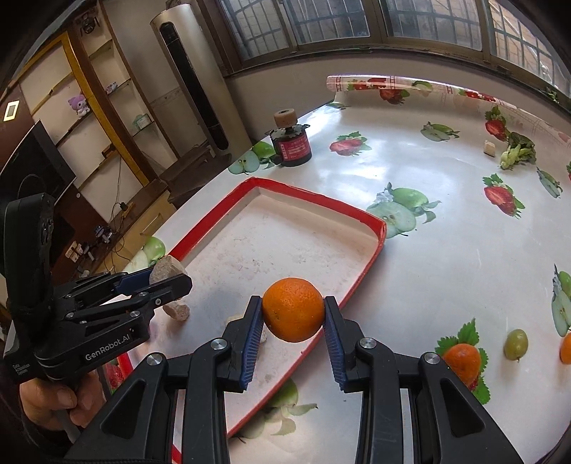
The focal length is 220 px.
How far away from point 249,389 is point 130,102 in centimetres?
214.2

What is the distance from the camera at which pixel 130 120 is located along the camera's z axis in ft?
4.144

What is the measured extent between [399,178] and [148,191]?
1.931 m

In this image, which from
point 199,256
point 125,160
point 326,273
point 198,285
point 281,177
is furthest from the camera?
point 125,160

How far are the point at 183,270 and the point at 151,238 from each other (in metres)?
0.179

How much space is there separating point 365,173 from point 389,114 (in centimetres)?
24.6

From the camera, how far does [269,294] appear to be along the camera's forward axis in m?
0.110

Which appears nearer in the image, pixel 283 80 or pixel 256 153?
pixel 256 153

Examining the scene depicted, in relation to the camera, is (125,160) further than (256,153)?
Yes

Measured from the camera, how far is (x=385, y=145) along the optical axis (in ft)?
1.039

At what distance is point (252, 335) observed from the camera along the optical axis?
85mm

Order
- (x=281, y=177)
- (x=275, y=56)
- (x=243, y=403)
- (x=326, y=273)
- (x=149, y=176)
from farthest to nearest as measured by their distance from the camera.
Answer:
(x=149, y=176) → (x=275, y=56) → (x=281, y=177) → (x=326, y=273) → (x=243, y=403)

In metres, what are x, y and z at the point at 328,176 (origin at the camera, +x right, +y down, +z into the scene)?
(0.054, -0.100, 0.301)

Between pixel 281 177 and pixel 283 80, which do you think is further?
pixel 283 80

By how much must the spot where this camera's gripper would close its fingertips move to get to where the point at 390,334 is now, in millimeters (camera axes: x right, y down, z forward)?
(81, 37, 28)

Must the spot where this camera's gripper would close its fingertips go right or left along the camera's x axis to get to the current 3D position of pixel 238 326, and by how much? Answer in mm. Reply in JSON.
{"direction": "left", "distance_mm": 24}

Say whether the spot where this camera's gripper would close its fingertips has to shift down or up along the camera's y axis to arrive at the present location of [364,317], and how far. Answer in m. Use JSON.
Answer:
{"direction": "down", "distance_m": 0.025}

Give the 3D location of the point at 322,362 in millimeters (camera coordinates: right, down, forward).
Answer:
(26, 95, 160)

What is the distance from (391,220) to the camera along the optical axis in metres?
0.226

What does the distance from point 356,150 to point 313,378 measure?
32.8 cm

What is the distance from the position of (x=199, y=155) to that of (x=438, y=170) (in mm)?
1432

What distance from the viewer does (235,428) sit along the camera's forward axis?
11.7 centimetres

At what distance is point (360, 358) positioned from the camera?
0.231ft

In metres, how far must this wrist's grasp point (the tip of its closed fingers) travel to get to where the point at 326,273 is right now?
0.086

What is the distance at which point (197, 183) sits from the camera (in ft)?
3.344

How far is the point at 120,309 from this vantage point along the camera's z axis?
10.7cm

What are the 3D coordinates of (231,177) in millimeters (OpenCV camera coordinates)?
(-101, -116, 348)
